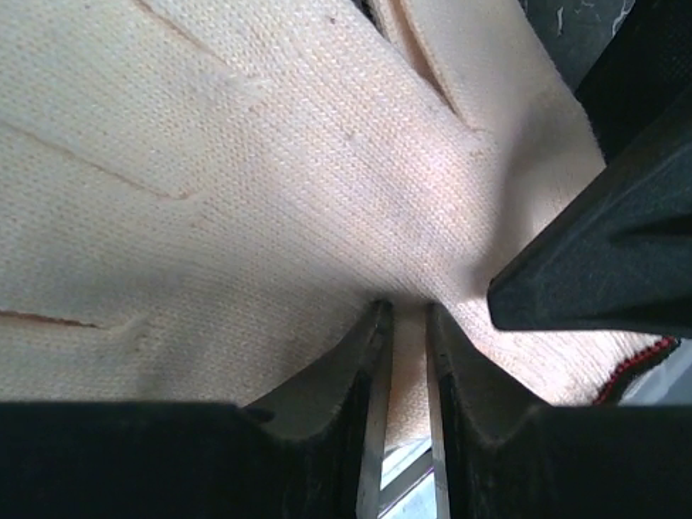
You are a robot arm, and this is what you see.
The distance from the gripper fingertips to the cream glove @ (213, 166) is what?
(a) 6.6 cm
(b) 4.4 cm
(c) 2.9 cm
(d) 1.9 cm
Answer: a
